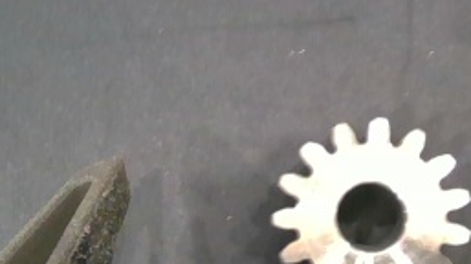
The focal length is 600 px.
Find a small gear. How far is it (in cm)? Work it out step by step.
Position in the image: (352, 250)
Endpoints: (287, 244), (453, 189)
Apparent span = sqrt((453 - 287)^2 + (244 - 189)^2) = 175 px
Actual span ≈ 3.7 cm
Distance from the camera = focal length * actual span / apparent span = 600 * 3.7 / 175 = 12.7 cm
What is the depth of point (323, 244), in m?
0.129
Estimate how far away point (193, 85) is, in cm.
15.7
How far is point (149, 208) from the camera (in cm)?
15.8
